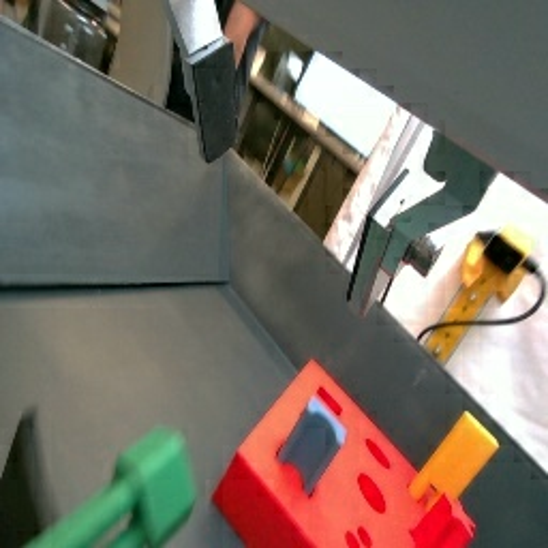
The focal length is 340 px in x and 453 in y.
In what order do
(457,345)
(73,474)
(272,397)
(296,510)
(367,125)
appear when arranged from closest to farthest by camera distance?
(73,474) < (296,510) < (272,397) < (457,345) < (367,125)

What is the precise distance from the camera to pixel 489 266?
49.9 cm

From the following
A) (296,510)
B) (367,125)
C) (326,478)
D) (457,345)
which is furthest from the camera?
(367,125)

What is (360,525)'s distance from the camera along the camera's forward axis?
0.31 meters

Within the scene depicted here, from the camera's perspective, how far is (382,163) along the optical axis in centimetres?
58.1

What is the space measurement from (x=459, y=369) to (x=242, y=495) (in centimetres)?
43.8

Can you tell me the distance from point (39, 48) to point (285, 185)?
1759 millimetres

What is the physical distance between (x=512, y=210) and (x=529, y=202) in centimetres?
2.3

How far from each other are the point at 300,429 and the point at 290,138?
1926mm

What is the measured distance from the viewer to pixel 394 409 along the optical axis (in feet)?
1.63

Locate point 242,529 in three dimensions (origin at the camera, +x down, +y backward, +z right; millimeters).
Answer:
(167, -288, -22)

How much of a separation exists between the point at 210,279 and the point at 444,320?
1.266ft

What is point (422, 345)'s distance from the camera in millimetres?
550

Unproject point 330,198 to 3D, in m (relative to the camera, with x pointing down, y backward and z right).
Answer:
(-0.327, -1.921, 0.362)

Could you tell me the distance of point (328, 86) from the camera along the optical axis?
2.04m

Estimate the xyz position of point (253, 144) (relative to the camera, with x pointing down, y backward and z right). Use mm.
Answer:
(-637, -2189, -92)

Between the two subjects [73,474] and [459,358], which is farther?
[459,358]

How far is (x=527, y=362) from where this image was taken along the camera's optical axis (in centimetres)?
52.1

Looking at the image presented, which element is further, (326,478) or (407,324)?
(407,324)

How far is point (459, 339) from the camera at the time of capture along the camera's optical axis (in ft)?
1.70

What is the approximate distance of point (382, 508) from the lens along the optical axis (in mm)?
357

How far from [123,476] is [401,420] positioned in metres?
0.43

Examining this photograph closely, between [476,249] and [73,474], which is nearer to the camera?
[73,474]
